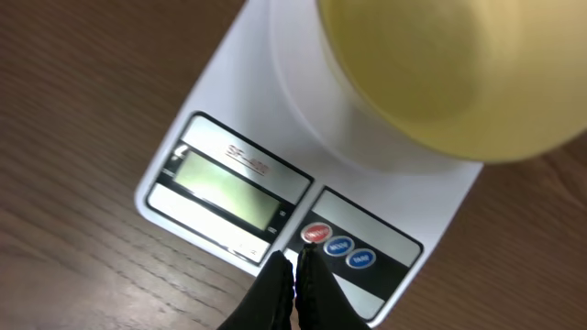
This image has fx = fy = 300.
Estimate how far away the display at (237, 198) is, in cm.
14.9
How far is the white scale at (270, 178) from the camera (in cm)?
15.7
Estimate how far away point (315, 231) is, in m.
0.156
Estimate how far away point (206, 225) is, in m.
0.151
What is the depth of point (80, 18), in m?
0.151
